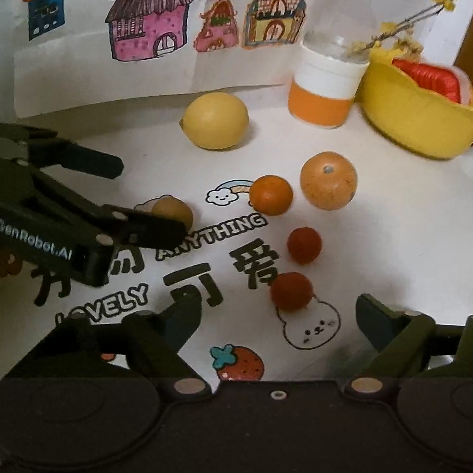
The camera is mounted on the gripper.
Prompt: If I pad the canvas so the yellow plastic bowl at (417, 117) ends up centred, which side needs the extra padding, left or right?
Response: right

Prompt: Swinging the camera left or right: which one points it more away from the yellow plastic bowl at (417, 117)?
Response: left

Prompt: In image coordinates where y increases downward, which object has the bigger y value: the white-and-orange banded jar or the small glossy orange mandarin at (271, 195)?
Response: the small glossy orange mandarin

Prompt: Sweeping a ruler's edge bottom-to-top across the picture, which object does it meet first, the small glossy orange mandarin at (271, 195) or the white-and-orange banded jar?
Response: the small glossy orange mandarin

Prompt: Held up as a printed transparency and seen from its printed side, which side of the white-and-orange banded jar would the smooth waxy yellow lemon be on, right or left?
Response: left

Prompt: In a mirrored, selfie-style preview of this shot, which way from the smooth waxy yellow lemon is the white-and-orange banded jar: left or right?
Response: left

